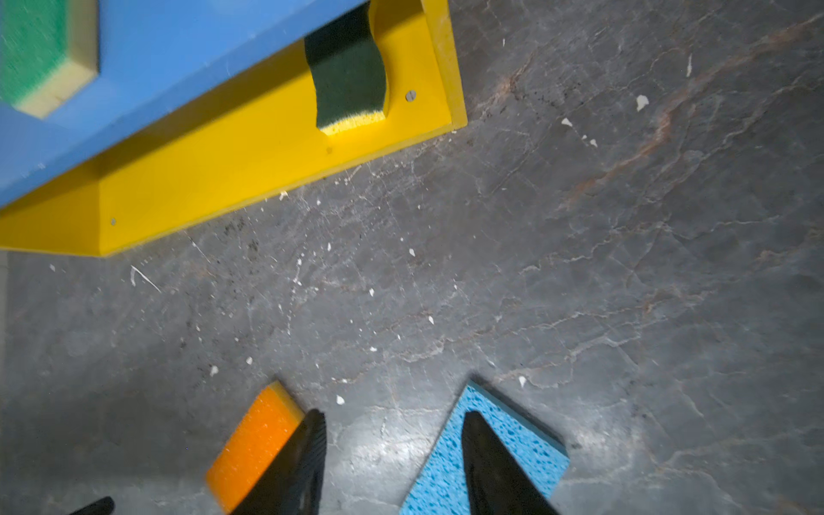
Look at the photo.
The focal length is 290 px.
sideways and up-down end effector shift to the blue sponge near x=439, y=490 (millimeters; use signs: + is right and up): 36, -154
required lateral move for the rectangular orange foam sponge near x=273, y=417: left
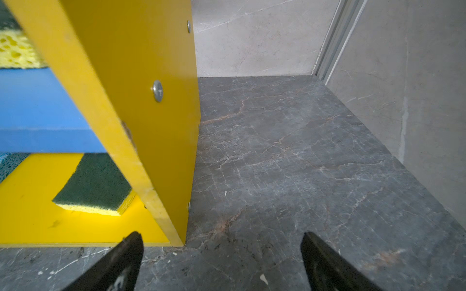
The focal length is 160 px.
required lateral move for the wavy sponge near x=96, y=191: left
